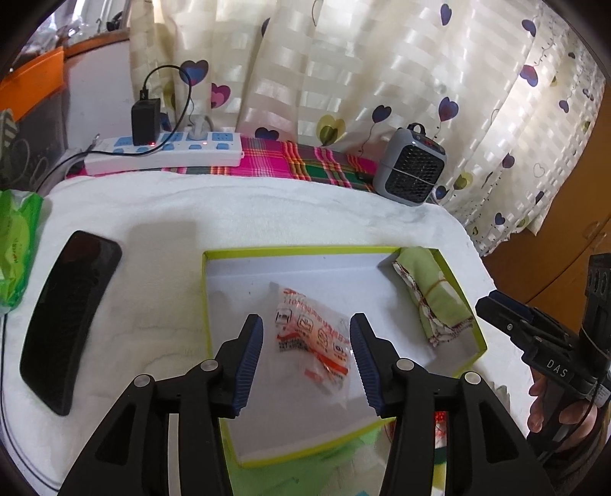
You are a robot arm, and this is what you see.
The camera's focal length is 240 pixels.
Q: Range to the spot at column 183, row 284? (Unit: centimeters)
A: 17.9 centimeters, roughly.
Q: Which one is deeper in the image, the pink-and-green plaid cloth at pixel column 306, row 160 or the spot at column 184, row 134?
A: That would be the pink-and-green plaid cloth at pixel column 306, row 160.
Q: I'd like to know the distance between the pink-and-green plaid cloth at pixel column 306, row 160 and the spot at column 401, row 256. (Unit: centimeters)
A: Straight line: 25.9 centimeters.
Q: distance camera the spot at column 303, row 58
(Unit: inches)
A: Around 10.7 inches.
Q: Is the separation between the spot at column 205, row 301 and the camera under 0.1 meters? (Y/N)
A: N.
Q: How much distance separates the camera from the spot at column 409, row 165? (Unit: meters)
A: Estimated at 0.341 meters.
